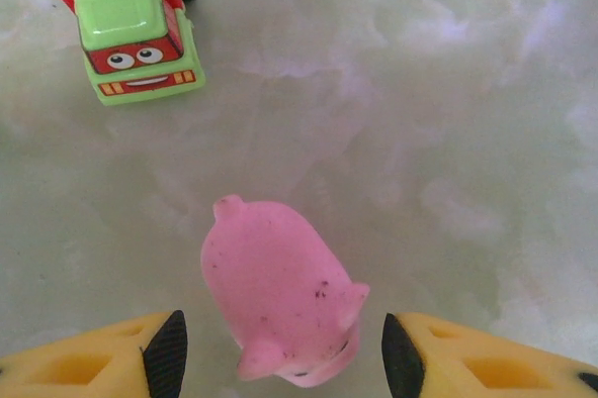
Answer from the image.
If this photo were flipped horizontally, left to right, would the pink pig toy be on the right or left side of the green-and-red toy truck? left
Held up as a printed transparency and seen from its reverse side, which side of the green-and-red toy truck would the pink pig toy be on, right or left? left
